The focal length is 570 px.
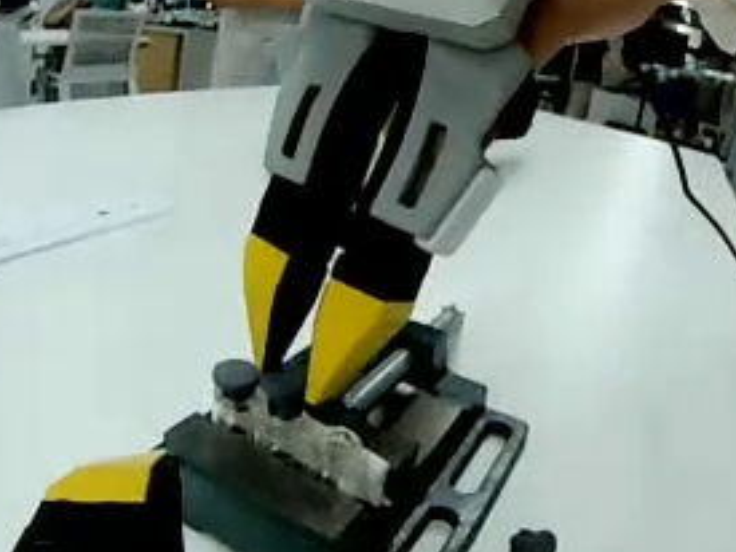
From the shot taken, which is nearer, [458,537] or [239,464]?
[239,464]

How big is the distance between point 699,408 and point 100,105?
1071 millimetres

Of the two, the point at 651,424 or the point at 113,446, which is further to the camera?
the point at 651,424

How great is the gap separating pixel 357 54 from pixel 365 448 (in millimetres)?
137

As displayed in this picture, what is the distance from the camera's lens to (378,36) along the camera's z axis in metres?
0.17

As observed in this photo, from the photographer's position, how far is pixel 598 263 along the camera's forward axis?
0.54 m

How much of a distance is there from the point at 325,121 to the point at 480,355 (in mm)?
226

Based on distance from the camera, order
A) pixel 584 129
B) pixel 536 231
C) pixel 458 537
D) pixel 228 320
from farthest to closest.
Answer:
pixel 584 129 > pixel 536 231 > pixel 228 320 > pixel 458 537

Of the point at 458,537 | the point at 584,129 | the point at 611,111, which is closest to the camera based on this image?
the point at 458,537

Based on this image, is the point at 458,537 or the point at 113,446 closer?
the point at 458,537

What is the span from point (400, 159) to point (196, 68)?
534.9 cm

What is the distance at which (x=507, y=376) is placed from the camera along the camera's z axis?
1.119ft

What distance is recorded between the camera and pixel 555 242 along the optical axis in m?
0.59

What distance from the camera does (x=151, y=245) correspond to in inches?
17.92

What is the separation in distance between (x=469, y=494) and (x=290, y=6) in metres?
1.54

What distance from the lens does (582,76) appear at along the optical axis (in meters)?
4.81

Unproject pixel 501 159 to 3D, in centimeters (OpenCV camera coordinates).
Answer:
(23.5, -20.7, 96.9)

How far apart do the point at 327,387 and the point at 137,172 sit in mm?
536

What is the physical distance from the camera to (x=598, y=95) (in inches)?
184.15

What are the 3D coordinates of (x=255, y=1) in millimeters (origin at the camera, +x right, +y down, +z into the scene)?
(-358, -771, 1484)

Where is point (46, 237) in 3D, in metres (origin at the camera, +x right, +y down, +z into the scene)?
(-0.283, -0.026, 0.435)

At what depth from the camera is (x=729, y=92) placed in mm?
4101

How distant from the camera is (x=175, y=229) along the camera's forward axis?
49.4 centimetres
